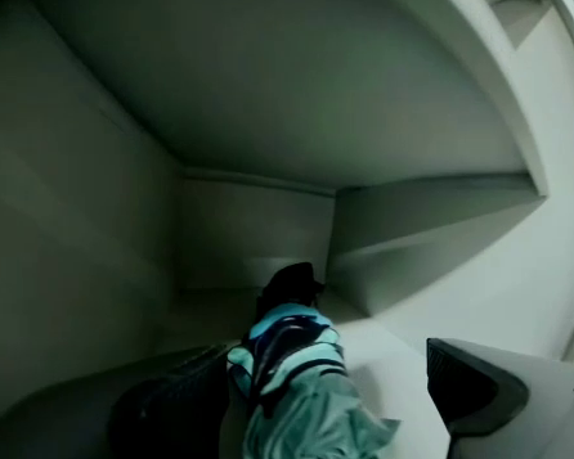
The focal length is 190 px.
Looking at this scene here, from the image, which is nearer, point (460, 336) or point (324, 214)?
point (460, 336)

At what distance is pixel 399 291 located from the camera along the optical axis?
0.718 ft

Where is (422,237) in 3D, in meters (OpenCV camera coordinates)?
(0.161, 0.006, 0.196)

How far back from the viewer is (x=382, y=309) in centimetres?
24.5

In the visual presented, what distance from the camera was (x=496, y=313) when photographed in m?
0.10

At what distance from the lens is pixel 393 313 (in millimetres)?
224

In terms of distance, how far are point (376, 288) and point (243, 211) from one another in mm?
260

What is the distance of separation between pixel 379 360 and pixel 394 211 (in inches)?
7.85

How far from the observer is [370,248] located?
0.933 feet

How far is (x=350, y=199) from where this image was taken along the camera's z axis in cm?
34.8

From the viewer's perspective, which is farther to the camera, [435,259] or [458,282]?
[435,259]

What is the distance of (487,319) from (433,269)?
0.265 ft

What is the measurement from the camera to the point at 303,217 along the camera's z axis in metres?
0.39

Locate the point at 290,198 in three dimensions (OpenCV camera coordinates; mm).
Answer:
(5, -59, 371)

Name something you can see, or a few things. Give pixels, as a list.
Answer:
- folded umbrella [294, 397]

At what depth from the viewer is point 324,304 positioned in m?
0.33

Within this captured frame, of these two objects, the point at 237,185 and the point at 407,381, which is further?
the point at 237,185

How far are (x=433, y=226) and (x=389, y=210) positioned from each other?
0.08 meters
